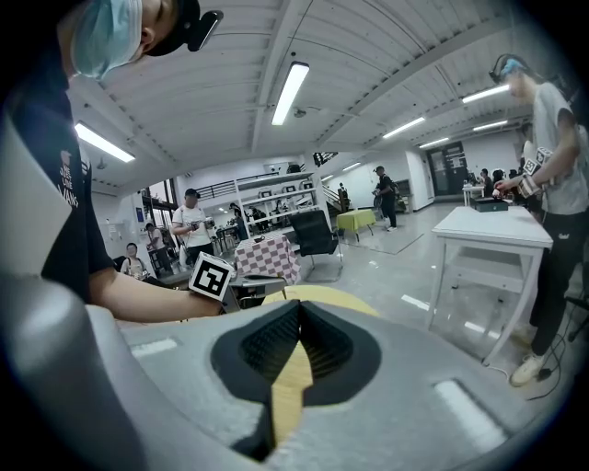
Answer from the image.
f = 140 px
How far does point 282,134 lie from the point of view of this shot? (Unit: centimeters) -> 307.7
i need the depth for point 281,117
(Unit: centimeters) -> 187.0
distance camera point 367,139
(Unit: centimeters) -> 404.2
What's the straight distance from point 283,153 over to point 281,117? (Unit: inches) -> 69.1
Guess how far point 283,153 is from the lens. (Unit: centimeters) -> 358.7
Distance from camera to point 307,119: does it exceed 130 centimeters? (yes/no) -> yes
